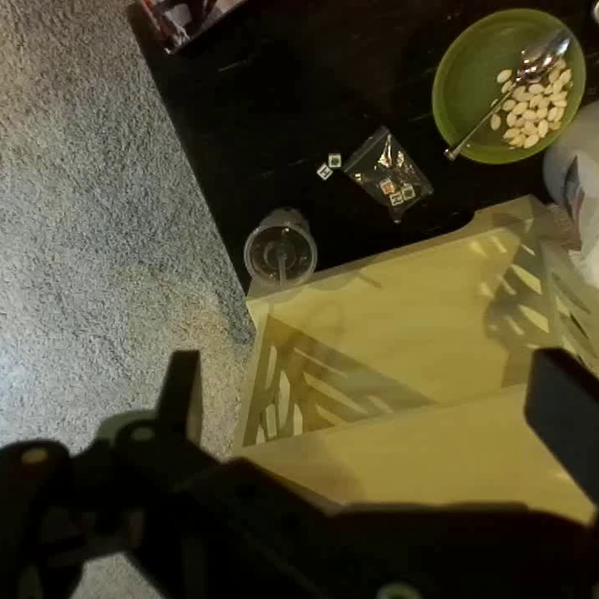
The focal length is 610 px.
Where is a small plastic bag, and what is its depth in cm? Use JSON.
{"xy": [391, 175], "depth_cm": 85.3}
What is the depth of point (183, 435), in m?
0.123
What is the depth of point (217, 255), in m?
1.389
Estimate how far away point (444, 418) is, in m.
0.551
